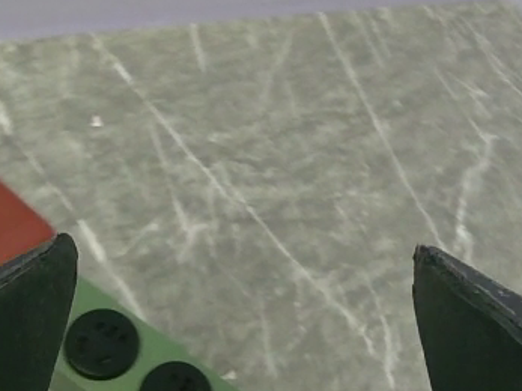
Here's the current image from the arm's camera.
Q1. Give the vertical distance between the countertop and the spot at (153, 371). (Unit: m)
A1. Its height is 0.032 metres.

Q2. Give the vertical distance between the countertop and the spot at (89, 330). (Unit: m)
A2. Its height is 0.031 metres.

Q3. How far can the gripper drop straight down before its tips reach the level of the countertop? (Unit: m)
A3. The tips are 0.190 metres up.

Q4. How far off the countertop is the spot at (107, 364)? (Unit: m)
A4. Its height is 0.031 metres.

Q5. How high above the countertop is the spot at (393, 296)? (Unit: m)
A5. It's 0.000 metres up.

